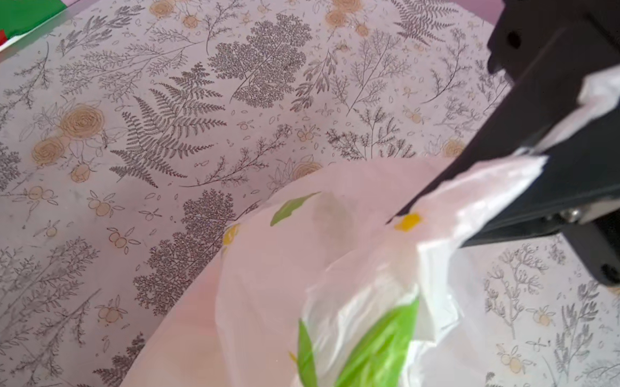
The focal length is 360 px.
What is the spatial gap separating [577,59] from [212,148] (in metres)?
0.346

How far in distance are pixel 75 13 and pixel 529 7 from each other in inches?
20.11

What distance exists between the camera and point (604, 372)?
0.322m

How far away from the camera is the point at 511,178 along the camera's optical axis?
8.0cm

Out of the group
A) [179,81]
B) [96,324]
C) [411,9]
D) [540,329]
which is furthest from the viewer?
[411,9]

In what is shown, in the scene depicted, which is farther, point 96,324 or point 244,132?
point 244,132

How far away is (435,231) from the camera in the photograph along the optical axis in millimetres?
76

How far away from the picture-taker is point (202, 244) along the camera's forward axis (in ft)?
1.126

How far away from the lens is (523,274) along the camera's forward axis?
359 millimetres

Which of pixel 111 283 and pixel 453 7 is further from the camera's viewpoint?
pixel 453 7

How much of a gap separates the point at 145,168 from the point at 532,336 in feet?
1.359

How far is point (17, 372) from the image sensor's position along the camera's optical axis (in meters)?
0.286

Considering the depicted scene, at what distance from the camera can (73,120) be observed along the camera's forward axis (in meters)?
0.389

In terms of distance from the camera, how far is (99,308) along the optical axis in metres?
0.311

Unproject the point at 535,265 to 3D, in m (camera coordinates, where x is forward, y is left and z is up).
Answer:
(0.365, -0.244, -0.073)

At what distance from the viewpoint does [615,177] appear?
0.082 m

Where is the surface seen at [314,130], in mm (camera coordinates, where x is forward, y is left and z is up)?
(414, -6, 66)

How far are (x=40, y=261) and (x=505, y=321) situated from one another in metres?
0.430

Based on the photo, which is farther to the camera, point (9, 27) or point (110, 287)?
point (9, 27)

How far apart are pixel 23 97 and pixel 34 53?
0.186 feet

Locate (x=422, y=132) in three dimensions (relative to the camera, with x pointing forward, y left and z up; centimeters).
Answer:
(42.8, -13.7, 6.7)

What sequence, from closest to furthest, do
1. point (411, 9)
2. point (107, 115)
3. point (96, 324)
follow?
point (96, 324) → point (107, 115) → point (411, 9)

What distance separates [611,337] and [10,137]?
2.060ft
